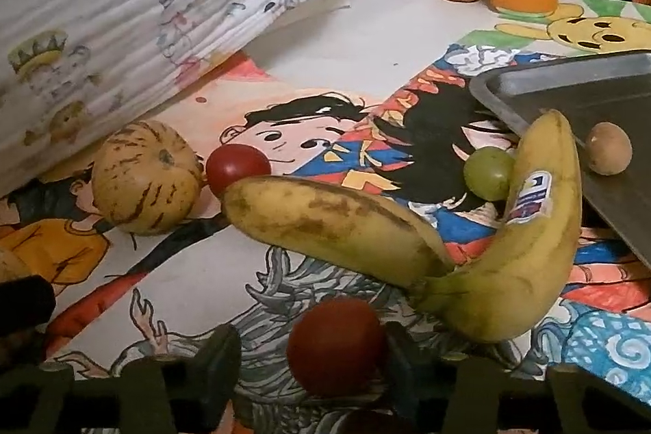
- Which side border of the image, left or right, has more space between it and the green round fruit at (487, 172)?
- Left.
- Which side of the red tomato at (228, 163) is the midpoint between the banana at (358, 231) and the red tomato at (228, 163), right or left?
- Right.
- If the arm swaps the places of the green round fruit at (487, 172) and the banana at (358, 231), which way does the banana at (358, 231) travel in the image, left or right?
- Right.
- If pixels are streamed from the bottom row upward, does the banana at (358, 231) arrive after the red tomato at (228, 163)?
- No.
